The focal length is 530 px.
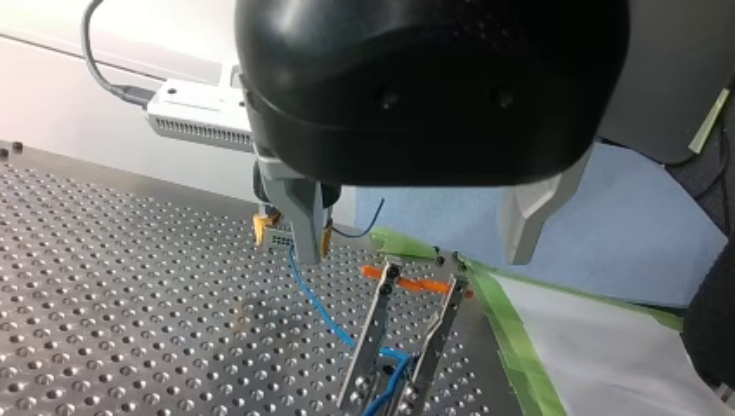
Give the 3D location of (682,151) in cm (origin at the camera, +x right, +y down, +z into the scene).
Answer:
(62.3, -14.7, 106.7)

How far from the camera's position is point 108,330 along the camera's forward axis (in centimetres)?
35.9

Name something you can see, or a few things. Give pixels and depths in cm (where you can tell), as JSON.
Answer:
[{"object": "cable", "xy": [316, 304]}, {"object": "connector", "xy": [279, 234], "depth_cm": 45.1}, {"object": "blue panel", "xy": [609, 227], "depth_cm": 87.6}]

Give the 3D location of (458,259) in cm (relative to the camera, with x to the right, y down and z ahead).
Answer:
(10.9, 4.5, 67.5)

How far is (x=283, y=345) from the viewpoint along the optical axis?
400 mm

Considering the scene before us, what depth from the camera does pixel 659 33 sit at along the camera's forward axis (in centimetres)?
99.5

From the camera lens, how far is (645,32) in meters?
0.997

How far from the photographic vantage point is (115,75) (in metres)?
1.010

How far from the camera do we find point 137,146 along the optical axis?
1.041 metres

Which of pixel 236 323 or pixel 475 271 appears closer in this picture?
pixel 236 323

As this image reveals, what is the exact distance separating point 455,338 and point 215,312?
0.214 metres

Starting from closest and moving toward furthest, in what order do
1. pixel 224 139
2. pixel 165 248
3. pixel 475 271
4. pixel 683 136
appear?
pixel 224 139 < pixel 165 248 < pixel 475 271 < pixel 683 136

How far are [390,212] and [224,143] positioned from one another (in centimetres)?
46.5

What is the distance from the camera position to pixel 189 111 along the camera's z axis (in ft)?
1.057

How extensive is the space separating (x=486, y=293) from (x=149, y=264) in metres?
0.357

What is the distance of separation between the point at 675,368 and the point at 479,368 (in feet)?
1.024

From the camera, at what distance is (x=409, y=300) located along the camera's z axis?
53.0cm

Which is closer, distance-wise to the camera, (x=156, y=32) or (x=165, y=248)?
(x=165, y=248)
